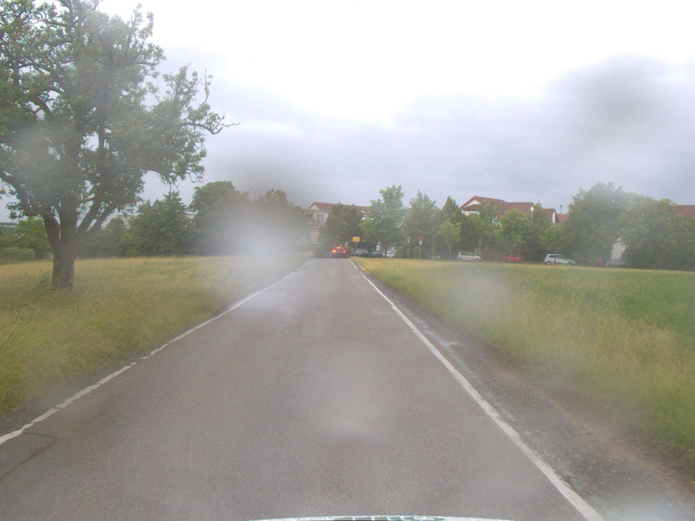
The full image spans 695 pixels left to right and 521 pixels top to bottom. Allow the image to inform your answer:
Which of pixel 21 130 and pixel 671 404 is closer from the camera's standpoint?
pixel 671 404

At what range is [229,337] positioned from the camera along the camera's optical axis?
12176 mm

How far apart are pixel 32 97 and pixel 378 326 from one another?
12.2 metres

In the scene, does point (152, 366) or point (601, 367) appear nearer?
point (601, 367)

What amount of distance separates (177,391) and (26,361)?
60.9 inches

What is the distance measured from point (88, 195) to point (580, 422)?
15.0 m

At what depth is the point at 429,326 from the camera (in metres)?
14.5

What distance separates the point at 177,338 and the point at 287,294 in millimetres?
11454

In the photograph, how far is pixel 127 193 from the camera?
20424 millimetres

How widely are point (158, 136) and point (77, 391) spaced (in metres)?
11.0

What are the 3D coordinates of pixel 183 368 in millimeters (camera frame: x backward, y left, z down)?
(-8865, 2067, 1304)

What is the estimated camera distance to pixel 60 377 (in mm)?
8609

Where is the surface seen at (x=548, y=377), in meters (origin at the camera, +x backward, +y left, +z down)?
(-8.42, -2.42, 1.34)

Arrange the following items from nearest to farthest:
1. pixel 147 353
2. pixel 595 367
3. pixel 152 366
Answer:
pixel 595 367 → pixel 152 366 → pixel 147 353

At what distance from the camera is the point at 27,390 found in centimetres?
749

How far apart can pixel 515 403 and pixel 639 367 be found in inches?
59.7

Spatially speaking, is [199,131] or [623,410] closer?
[623,410]

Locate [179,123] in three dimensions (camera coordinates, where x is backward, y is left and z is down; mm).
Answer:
(-17730, 4240, -3312)

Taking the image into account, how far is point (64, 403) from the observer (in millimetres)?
7060

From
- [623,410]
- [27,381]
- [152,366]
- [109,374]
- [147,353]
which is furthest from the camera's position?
[147,353]

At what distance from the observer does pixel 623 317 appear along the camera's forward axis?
11960 millimetres

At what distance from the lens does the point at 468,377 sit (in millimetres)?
8741

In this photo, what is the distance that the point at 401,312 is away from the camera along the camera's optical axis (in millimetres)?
17122
